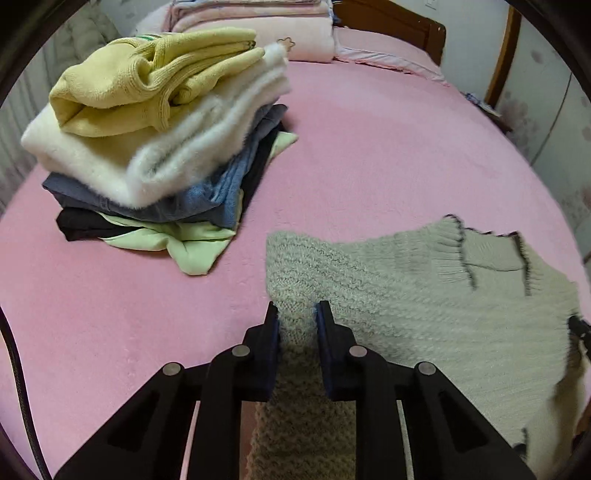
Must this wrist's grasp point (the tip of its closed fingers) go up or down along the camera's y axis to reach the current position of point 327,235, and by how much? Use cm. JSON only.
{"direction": "up", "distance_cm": 4.7}

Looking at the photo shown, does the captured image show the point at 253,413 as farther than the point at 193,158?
No

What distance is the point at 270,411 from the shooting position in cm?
10.5

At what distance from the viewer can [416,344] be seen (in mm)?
132

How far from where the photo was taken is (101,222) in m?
0.17

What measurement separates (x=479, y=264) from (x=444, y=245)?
5.8cm

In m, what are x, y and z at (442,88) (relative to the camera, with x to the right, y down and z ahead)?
(0.665, -0.723, 0.662)

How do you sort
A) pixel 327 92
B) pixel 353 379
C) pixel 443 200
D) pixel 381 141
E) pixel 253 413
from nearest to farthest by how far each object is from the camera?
pixel 353 379 < pixel 253 413 < pixel 443 200 < pixel 381 141 < pixel 327 92

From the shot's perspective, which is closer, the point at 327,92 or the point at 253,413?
the point at 253,413

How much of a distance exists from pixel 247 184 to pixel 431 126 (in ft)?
1.39

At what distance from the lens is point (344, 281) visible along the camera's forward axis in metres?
0.15

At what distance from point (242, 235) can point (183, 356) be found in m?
0.11

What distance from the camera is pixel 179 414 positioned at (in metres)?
0.05

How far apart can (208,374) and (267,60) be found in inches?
10.67

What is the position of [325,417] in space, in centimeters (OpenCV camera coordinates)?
(1.8, 9.6, 10.5)

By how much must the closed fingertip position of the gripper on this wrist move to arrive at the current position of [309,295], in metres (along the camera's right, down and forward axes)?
(0.010, -0.006, 0.013)

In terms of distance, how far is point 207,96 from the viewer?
0.14 metres

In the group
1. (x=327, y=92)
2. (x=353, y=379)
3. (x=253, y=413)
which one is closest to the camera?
(x=353, y=379)

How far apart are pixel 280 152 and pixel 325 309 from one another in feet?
0.71

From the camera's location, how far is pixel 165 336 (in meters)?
0.14

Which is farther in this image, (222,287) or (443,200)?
(443,200)

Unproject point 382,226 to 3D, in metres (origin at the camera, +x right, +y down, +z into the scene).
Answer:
(0.084, -0.023, 0.205)

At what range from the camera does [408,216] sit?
0.702 ft

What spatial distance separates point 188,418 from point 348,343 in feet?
0.22

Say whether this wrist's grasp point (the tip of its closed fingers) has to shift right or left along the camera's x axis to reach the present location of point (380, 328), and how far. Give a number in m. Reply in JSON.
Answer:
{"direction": "right", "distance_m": 0.057}

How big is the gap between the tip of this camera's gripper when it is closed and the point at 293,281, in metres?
0.02

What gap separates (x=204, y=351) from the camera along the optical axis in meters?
0.14
